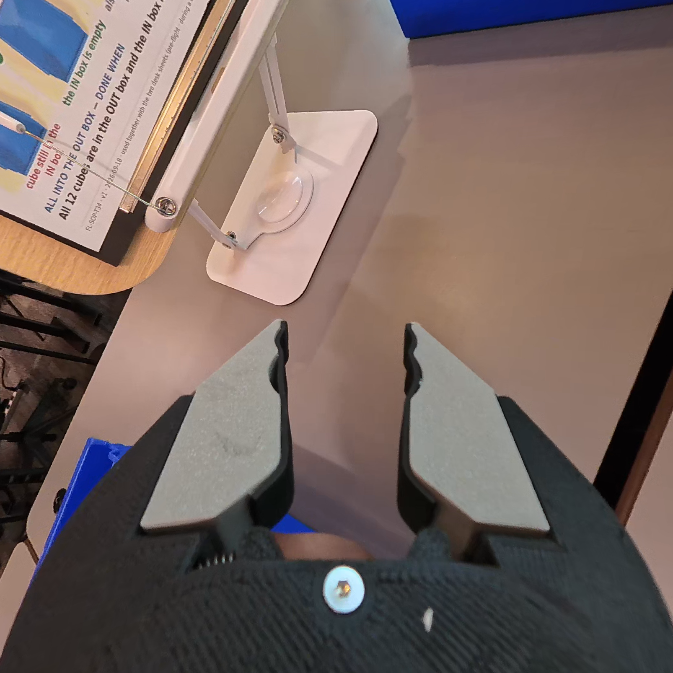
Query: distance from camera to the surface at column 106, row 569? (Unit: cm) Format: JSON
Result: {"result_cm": 5.5}
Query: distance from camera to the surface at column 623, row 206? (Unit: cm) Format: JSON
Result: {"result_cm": 22.7}
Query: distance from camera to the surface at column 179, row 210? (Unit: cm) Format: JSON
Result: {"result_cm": 23.1}
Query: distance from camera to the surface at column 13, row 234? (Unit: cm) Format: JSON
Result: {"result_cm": 20.5}
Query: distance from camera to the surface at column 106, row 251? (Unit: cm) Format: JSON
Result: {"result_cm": 22.4}
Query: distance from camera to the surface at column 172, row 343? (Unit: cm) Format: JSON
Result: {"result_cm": 43.2}
